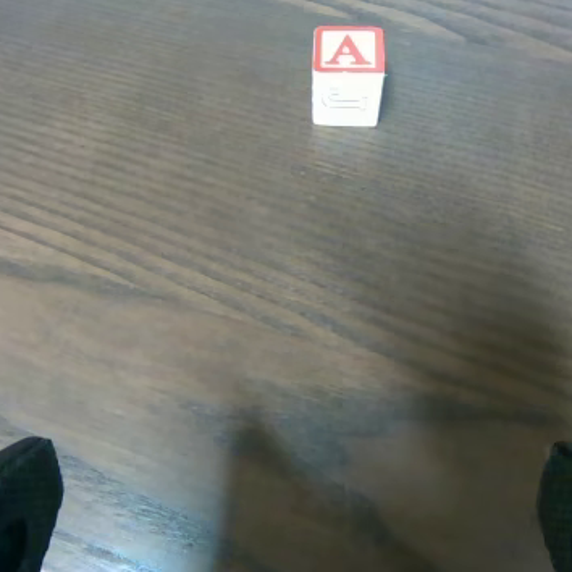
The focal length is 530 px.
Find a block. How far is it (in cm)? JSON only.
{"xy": [348, 76], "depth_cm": 21.6}
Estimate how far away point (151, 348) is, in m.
0.19
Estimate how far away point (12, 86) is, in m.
0.26
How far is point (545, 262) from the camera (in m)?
0.21
